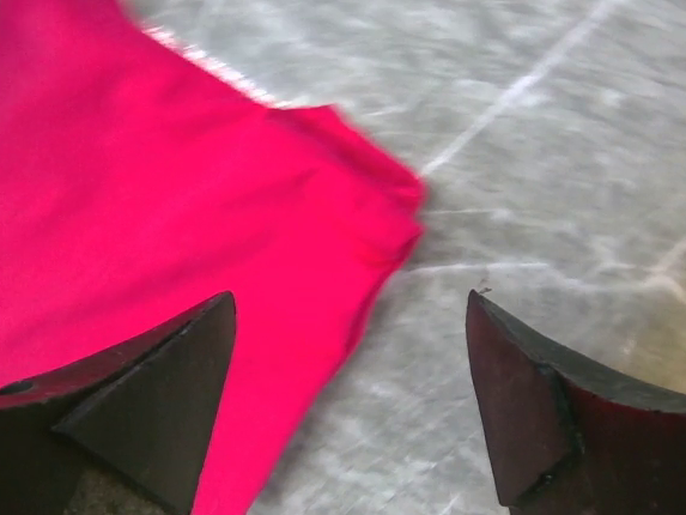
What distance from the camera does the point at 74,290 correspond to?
25.8 cm

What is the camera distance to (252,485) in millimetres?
254

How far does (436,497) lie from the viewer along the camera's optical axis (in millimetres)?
262

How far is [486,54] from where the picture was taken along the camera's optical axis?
23.3cm

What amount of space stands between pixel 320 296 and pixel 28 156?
0.173 metres

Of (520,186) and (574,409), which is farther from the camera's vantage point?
(520,186)

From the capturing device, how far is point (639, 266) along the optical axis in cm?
23.3

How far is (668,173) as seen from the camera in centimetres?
22.6

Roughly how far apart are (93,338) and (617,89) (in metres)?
0.300

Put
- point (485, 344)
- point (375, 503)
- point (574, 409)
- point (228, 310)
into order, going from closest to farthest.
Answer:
point (574, 409) < point (485, 344) < point (228, 310) < point (375, 503)

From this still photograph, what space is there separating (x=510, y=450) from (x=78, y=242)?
0.240 m

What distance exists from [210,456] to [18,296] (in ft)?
0.446

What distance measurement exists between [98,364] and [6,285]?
217 millimetres

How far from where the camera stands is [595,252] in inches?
9.28

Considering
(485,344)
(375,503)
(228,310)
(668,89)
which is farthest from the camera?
(375,503)

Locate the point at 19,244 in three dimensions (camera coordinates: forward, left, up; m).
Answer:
(0.259, 0.174, 0.007)

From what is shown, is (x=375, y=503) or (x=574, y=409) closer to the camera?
(x=574, y=409)

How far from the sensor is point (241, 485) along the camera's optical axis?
0.254 metres

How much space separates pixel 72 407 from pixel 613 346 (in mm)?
248

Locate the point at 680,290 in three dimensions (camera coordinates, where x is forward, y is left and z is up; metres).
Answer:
(0.232, -0.173, -0.017)

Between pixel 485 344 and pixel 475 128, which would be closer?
pixel 485 344

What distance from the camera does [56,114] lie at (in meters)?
0.251

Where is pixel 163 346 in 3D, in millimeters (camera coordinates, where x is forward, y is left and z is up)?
(102, 38, -19)
